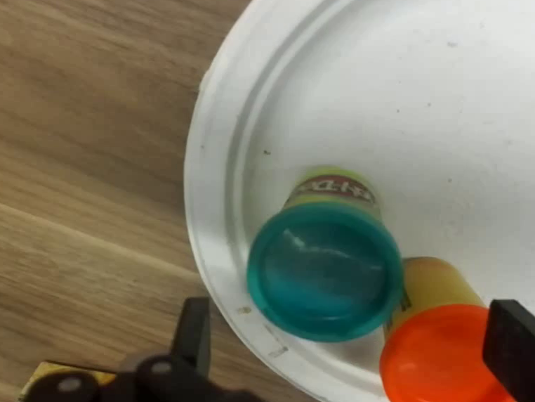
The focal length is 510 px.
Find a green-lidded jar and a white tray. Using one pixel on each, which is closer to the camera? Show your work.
Green-lidded jar: at (325, 271), depth ≈ 16.5 cm
White tray: at (510, 150), depth ≈ 19.8 cm
Depths: 16.5 < 19.8
Closer: green-lidded jar
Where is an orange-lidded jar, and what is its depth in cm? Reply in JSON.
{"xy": [440, 366], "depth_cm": 17.9}
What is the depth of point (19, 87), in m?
0.204
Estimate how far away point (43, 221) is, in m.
0.230
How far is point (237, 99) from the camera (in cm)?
17.9
